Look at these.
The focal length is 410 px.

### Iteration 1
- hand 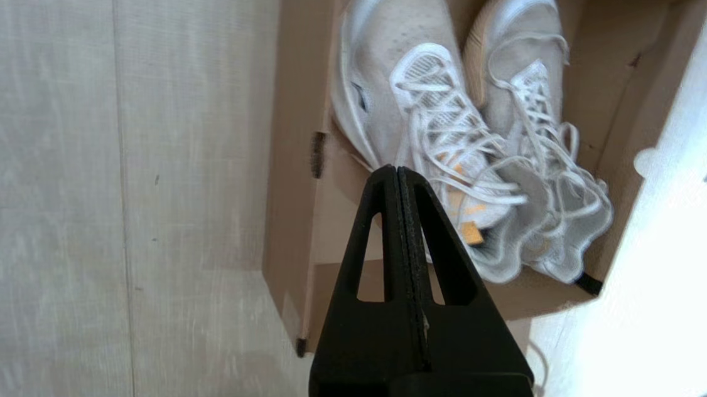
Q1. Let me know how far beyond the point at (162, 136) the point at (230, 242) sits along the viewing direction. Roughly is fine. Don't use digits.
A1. Six centimetres.


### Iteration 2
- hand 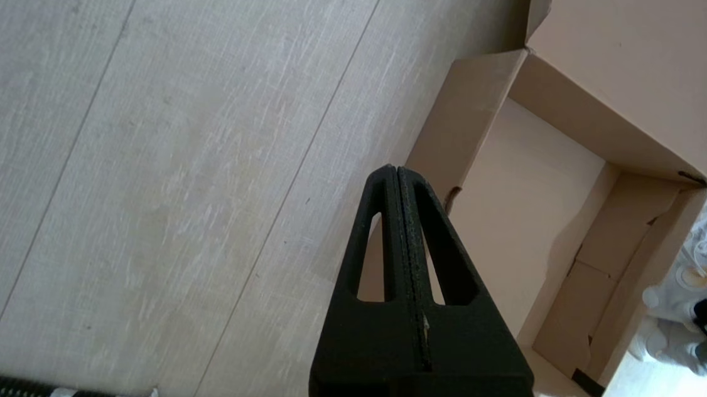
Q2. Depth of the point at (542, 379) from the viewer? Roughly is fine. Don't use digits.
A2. Fifty-three centimetres.


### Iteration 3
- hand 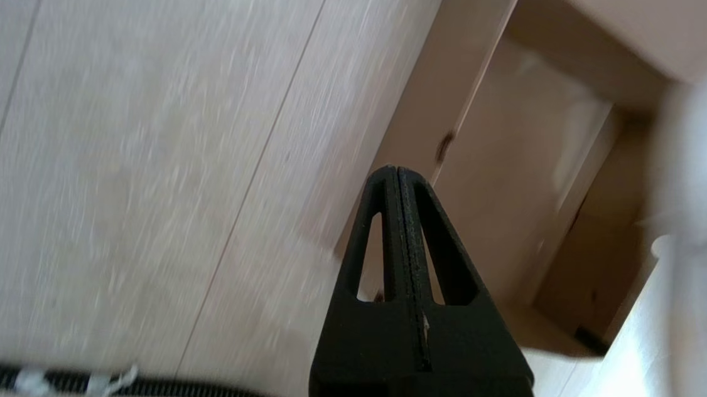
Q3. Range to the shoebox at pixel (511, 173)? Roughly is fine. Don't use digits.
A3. Fifty-three centimetres.

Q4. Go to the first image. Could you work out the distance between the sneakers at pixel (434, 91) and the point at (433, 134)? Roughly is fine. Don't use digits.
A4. Three centimetres.

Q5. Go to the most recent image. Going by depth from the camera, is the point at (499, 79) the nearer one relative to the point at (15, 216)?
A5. No.

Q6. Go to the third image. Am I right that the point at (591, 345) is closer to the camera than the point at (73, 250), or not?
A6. No.

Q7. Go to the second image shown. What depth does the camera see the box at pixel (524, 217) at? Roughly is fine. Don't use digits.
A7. Fifty-seven centimetres.

